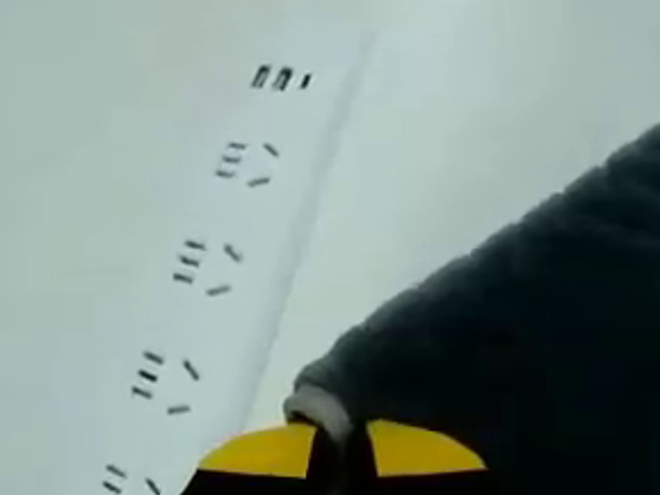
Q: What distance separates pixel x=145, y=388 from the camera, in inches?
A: 6.0 in
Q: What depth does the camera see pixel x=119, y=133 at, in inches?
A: 7.8 in
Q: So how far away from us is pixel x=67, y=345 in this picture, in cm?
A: 16.3 cm
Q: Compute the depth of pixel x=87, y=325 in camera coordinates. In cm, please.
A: 16.5 cm
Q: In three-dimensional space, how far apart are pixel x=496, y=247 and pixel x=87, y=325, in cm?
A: 14.8 cm
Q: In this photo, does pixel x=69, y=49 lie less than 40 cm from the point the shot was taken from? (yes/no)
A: Yes
